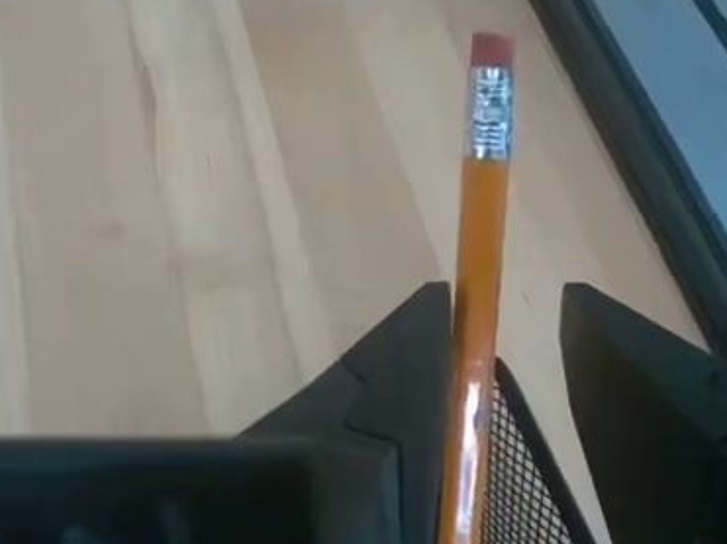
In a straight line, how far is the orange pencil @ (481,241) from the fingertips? 0.017 meters
